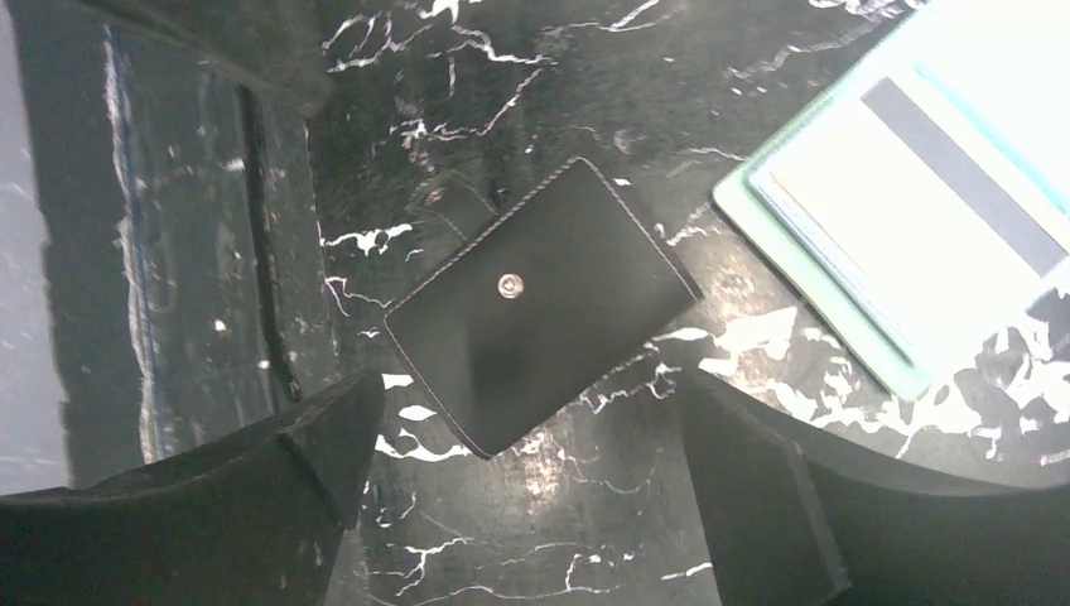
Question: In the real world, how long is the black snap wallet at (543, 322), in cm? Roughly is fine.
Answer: ~10 cm

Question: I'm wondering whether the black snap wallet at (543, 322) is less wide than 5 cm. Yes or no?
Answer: no

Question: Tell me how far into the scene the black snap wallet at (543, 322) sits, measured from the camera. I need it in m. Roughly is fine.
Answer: ~0.20 m

